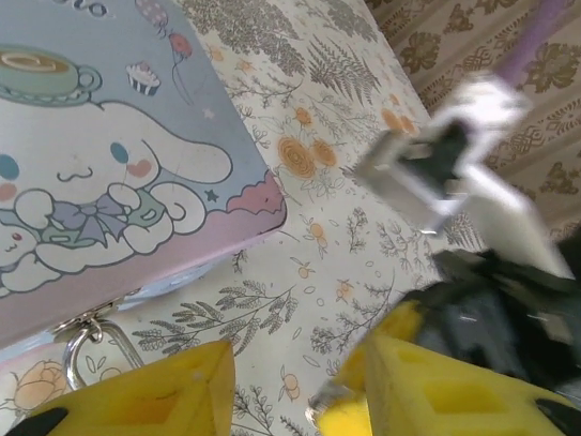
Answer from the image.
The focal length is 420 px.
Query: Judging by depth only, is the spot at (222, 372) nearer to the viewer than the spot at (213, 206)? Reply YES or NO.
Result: YES
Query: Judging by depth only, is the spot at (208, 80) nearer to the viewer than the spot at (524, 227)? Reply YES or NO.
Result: NO
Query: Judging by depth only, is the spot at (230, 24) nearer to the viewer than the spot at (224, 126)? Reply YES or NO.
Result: NO
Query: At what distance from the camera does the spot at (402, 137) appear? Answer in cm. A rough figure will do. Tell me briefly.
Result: Approximately 15 centimetres.
